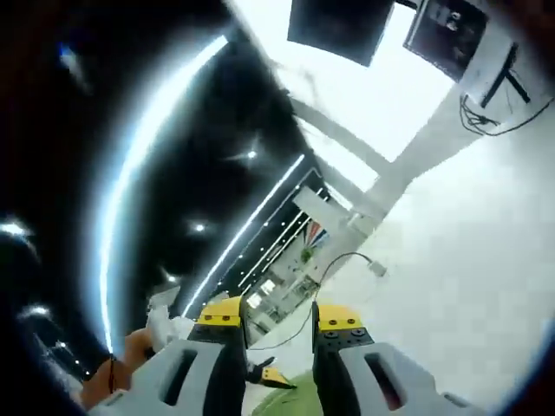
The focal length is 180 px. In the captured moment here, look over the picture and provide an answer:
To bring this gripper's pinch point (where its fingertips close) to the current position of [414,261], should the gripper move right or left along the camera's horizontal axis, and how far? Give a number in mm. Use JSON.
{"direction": "right", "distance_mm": 278}

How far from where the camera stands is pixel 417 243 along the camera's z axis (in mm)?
387

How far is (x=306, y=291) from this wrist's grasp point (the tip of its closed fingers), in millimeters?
4580

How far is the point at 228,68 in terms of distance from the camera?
63.27 inches

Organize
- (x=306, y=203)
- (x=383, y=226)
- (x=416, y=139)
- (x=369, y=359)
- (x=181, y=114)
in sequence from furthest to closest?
(x=306, y=203)
(x=181, y=114)
(x=416, y=139)
(x=383, y=226)
(x=369, y=359)

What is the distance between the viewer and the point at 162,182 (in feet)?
6.72

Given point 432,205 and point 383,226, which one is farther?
point 383,226

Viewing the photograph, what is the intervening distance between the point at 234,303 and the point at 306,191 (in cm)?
570.9

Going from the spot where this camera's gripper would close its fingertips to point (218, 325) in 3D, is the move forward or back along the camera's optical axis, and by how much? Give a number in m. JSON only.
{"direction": "back", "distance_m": 0.054}

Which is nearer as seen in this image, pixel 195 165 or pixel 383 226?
pixel 383 226

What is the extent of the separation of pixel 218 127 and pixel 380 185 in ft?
8.55

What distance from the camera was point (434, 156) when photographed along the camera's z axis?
108.7cm

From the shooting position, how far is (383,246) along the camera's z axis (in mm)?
633

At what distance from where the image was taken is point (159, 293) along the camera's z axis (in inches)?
118.96

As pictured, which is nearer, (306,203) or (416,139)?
(416,139)

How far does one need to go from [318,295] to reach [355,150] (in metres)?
2.10

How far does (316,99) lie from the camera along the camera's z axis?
187.7 centimetres

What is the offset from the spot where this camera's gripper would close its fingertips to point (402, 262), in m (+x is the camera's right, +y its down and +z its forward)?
(0.281, 0.065, 0.266)

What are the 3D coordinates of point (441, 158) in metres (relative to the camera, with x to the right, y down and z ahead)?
(1.194, -0.442, 1.007)

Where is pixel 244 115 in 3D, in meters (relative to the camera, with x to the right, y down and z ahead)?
(-0.638, -1.465, 2.376)

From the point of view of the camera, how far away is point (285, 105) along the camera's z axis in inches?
105.48

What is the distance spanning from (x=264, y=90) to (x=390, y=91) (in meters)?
1.96

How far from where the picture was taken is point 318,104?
1.95 m

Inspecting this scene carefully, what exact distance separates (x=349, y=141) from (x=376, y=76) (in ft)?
4.64

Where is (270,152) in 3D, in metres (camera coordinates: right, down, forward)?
(-0.333, -1.214, 3.396)

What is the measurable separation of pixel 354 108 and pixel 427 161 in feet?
2.83

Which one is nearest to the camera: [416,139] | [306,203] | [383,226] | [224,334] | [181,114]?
[224,334]
